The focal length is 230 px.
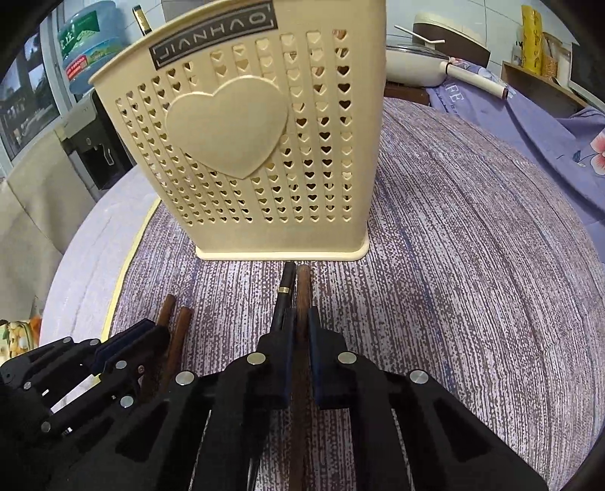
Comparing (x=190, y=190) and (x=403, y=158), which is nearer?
(x=190, y=190)

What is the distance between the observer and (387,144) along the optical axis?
248mm

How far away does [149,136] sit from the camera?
8.6 centimetres

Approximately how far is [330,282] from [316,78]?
11.4cm

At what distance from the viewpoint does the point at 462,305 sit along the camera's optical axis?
0.395 feet

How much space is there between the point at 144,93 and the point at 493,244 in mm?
247

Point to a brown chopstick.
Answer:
(303, 286)

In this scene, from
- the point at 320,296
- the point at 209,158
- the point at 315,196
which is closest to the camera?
the point at 209,158

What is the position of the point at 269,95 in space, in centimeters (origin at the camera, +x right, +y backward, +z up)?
(-1.2, -7.2, 6.0)

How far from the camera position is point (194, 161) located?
0.100 metres

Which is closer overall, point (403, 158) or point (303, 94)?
point (303, 94)

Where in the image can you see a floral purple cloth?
(548,125)

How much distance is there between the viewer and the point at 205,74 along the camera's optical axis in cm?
6.3

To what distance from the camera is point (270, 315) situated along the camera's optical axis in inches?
5.40

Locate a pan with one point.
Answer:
(420,64)

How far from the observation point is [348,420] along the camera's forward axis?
0.309 feet

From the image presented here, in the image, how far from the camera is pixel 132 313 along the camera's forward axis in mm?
148

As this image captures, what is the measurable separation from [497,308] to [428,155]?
19.2 cm

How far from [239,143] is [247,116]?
0.046 ft

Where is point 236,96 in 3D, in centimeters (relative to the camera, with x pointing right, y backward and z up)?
(-2.5, -7.2, 6.1)
